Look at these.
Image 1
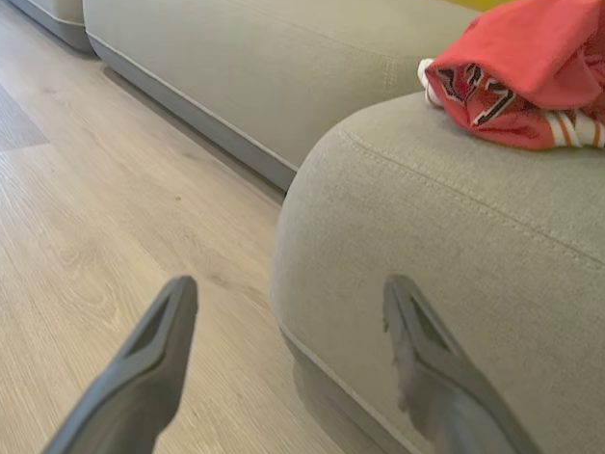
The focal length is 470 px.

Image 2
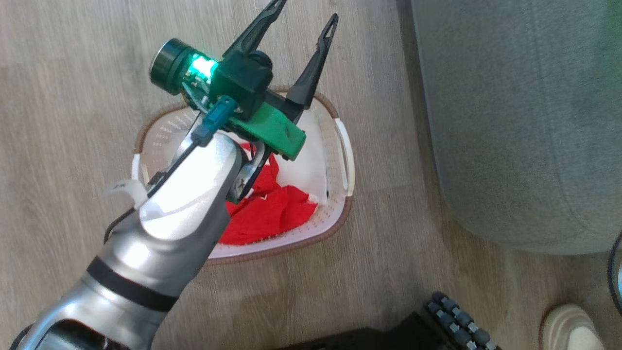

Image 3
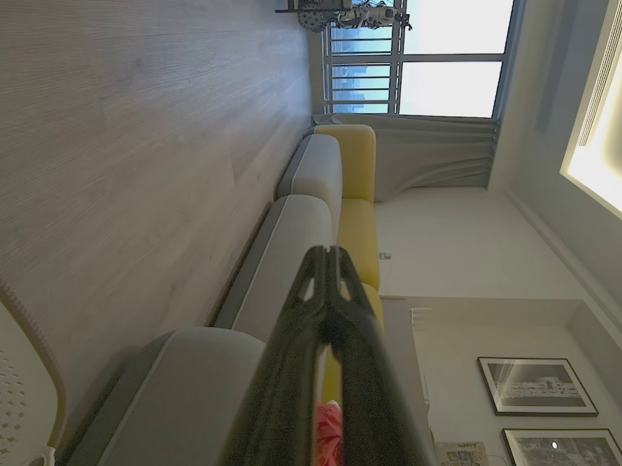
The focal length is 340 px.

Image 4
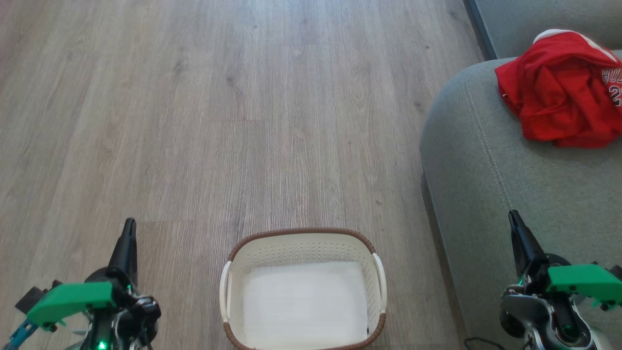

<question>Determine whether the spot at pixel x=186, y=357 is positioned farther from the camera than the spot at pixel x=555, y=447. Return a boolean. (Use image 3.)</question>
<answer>False</answer>
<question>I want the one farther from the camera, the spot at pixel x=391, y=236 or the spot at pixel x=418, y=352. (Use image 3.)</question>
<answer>The spot at pixel x=391, y=236</answer>
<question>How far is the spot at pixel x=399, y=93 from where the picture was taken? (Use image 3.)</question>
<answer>Around 365.3 centimeters</answer>
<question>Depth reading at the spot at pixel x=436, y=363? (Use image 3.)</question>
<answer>Around 235.9 centimeters</answer>
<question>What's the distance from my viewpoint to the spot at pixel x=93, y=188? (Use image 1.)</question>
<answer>Around 89.9 centimeters</answer>
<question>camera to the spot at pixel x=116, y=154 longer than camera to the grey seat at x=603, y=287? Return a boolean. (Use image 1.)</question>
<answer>True</answer>
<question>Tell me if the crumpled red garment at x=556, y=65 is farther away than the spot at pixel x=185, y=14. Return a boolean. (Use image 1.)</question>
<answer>False</answer>
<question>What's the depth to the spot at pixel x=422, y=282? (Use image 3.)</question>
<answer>Around 260.7 centimeters</answer>
